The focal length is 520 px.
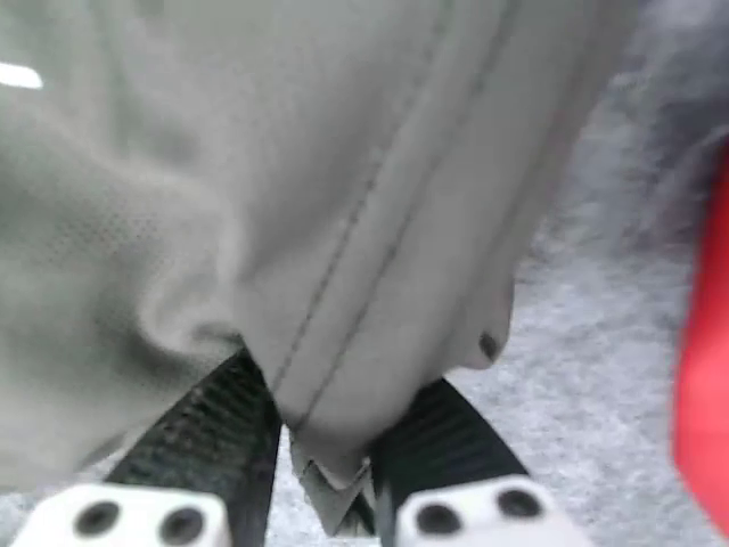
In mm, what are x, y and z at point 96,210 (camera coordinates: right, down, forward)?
(-53, -11, 105)

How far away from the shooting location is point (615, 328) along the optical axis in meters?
0.125

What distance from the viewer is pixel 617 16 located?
0.081 metres

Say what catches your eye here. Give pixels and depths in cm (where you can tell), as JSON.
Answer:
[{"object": "red shirt", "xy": [707, 341], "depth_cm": 10.6}, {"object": "black shirt", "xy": [285, 171]}]

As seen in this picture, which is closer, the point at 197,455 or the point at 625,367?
the point at 197,455

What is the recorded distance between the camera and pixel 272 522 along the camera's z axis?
193 mm

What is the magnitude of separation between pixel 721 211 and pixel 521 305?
0.142ft

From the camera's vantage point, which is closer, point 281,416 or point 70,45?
point 70,45

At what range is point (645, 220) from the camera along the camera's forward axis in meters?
0.106

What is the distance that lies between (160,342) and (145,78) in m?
0.064

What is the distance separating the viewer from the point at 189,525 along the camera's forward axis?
7.4 cm

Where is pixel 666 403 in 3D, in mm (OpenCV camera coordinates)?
(84, 37, 141)

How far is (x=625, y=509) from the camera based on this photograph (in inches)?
6.96

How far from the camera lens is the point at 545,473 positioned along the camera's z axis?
164mm

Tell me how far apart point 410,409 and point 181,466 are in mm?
42

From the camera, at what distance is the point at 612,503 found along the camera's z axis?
0.572 feet

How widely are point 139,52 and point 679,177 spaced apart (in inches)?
3.98

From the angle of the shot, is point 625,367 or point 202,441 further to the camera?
point 625,367
